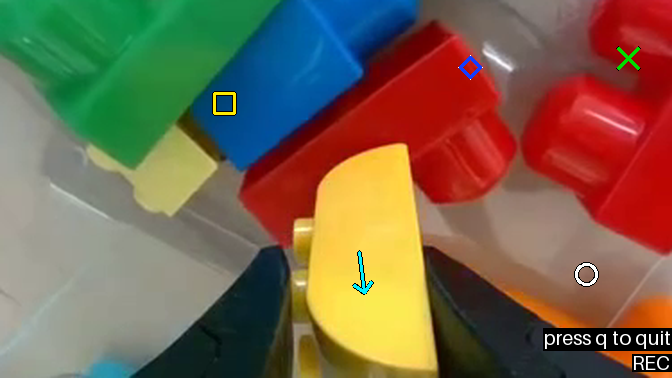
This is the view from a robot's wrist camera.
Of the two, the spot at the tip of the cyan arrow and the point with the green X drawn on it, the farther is the point with the green X drawn on it.
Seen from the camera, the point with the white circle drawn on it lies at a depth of 17.7 centimeters.
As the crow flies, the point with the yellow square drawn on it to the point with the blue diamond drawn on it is 5.6 centimeters.
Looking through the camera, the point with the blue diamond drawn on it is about 13.1 centimeters away.
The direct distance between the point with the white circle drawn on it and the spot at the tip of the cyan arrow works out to 11.1 centimeters.
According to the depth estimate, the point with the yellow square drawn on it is 13.5 centimeters from the camera.
